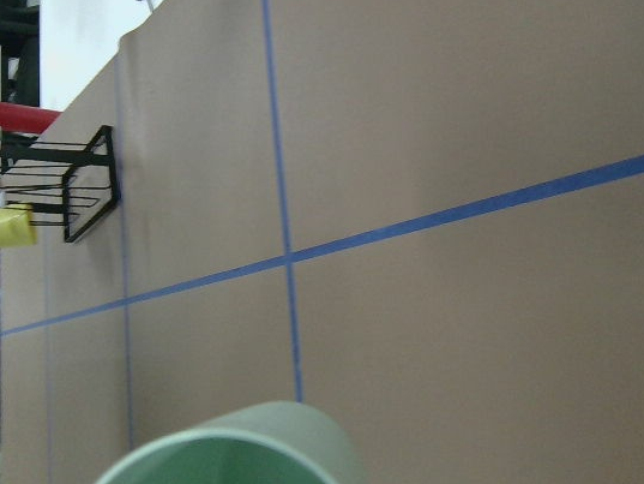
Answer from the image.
**Question:** Does the camera see the spot at pixel (109,185) from a shorter distance than the spot at pixel (276,225)? (yes/no)
**Answer:** No.

**Question:** How far is the spot at pixel (32,338) from the spot at pixel (46,37)? Use a full sentence.
**Answer:** distance from the spot at pixel (32,338) to the spot at pixel (46,37) is roughly 91.5 centimetres

**Question:** Check whether the distance from the camera to the spot at pixel (46,37) exceeds 330 centimetres. (yes/no)
**Answer:** No.

**Question:** How far is the spot at pixel (276,225) located from the spot at pixel (92,287)? Use a full sentence.
**Answer:** The spot at pixel (92,287) lies at a distance from the spot at pixel (276,225) of about 52.9 centimetres.

**Question:** At what distance from the camera does the spot at pixel (444,275) appear? Use a full sentence.
**Answer:** The distance from the camera to the spot at pixel (444,275) is 40.9 centimetres.

**Question:** What is the Euclidean distance between the spot at pixel (109,185) and the spot at pixel (444,275)? Use a full sentence.
**Answer:** The spot at pixel (444,275) lies at a distance from the spot at pixel (109,185) of about 64.2 centimetres.

**Question:** What is the distance between the camera and the spot at pixel (32,338)? Use a full sentence.
**Answer:** Measured from the camera, the spot at pixel (32,338) is 121.1 centimetres away.

**Question:** When you look at this photo, can you tell me which of the two, the spot at pixel (92,287) or the spot at pixel (434,428), is positioned farther away from the camera that took it? Use a full sentence.
**Answer:** Comparing the spot at pixel (434,428) and the spot at pixel (92,287), the more distant object is the spot at pixel (92,287).

